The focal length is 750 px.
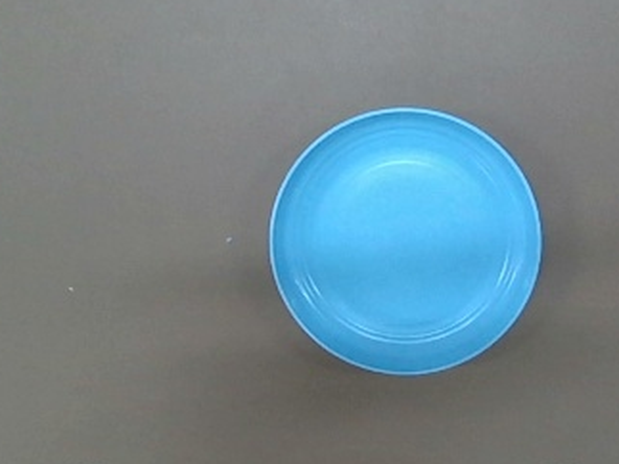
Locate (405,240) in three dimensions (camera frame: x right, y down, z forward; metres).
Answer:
(0.073, 0.006, 0.553)

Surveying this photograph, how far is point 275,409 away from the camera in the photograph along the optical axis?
23.41 inches

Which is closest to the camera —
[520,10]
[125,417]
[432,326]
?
[520,10]

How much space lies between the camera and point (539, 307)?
55.8 cm

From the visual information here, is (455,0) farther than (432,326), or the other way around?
(432,326)

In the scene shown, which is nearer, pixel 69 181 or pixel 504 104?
pixel 504 104

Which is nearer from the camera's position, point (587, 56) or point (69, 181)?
point (587, 56)

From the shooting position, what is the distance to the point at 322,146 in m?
0.53

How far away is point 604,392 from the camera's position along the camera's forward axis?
1.849 ft

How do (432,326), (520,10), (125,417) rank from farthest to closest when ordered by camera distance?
1. (125,417)
2. (432,326)
3. (520,10)

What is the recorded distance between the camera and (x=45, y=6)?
559mm

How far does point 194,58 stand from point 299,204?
0.436 feet

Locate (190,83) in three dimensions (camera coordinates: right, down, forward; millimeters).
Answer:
(-87, -110, 557)

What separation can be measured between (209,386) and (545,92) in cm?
34.2

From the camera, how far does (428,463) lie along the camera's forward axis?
58.9 cm

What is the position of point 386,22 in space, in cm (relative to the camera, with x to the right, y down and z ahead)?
(5.6, -15.3, 53.4)

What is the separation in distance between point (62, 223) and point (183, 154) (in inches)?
4.29

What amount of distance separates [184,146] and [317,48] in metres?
0.12

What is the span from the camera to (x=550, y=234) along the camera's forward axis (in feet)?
1.80

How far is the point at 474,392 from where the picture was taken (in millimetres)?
575

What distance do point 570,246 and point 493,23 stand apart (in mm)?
176

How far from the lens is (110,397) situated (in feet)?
1.99

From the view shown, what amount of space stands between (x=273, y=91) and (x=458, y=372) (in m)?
0.26
